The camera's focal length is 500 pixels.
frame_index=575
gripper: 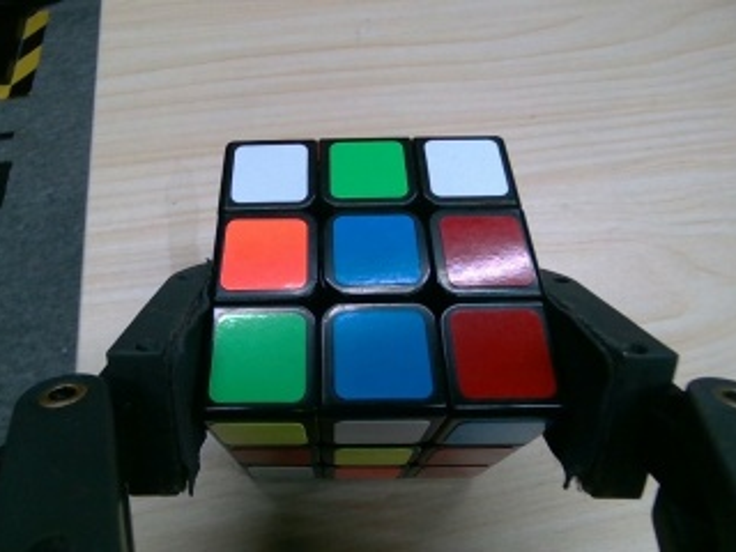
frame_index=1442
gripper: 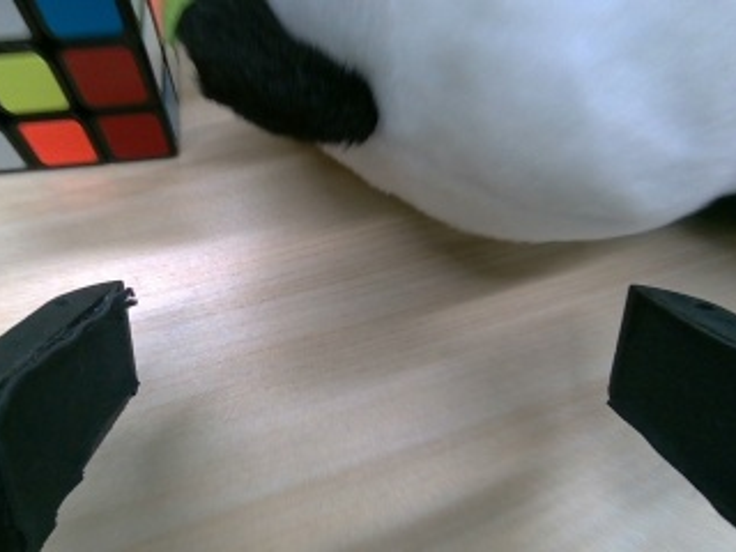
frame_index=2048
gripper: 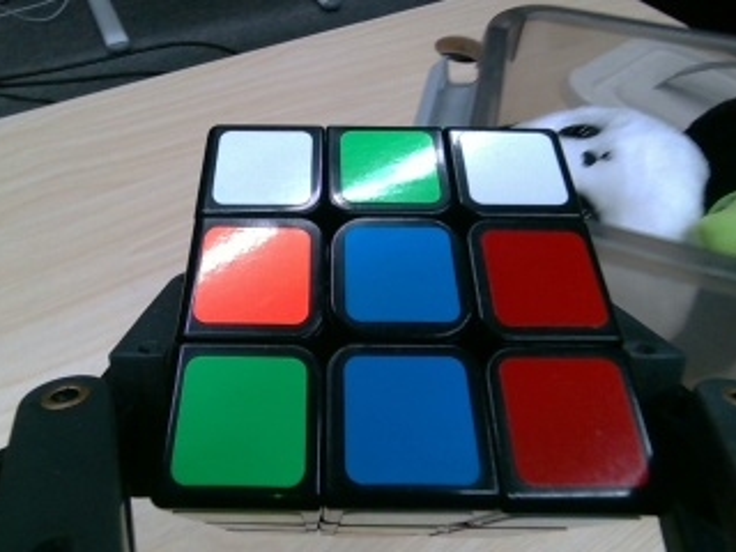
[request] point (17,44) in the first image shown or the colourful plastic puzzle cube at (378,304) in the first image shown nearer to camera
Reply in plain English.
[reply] Looking at point (17,44) in the first image shown and the colourful plastic puzzle cube at (378,304) in the first image shown, what sits nearer the lens is the colourful plastic puzzle cube at (378,304) in the first image shown.
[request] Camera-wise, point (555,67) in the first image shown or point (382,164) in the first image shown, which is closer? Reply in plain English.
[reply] Of point (555,67) in the first image shown and point (382,164) in the first image shown, the one in front from the camera's view is point (382,164) in the first image shown.
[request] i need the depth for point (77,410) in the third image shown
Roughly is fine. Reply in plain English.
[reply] Judging by eye, point (77,410) in the third image shown is 6 cm from the camera.
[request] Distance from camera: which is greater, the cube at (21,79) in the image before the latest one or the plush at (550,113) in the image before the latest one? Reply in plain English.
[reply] Between the cube at (21,79) in the image before the latest one and the plush at (550,113) in the image before the latest one, the greater distance from the camera belongs to the cube.
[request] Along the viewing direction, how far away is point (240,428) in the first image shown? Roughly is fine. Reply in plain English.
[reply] Measured from the camera, point (240,428) in the first image shown is 7 cm away.
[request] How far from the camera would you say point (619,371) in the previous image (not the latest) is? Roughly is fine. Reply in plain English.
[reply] The distance between the lens and point (619,371) in the previous image (not the latest) is 9 cm.
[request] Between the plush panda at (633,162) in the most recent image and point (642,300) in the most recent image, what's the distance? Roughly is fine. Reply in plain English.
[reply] The straight-line distance between the plush panda at (633,162) in the most recent image and point (642,300) in the most recent image is 6 cm.
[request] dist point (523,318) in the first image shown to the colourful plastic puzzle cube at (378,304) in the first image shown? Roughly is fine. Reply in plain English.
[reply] Between point (523,318) in the first image shown and the colourful plastic puzzle cube at (378,304) in the first image shown, the distance is 2 cm.
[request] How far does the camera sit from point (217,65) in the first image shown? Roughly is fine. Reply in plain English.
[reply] Seen from the camera, point (217,65) in the first image shown lies at a depth of 20 cm.
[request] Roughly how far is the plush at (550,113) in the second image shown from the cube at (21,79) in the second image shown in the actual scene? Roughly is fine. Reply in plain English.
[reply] Going straight from the plush at (550,113) in the second image shown to the cube at (21,79) in the second image shown covers 11 cm.
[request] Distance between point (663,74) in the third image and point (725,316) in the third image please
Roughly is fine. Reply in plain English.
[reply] The Euclidean distance from point (663,74) in the third image to point (725,316) in the third image measures 16 cm.
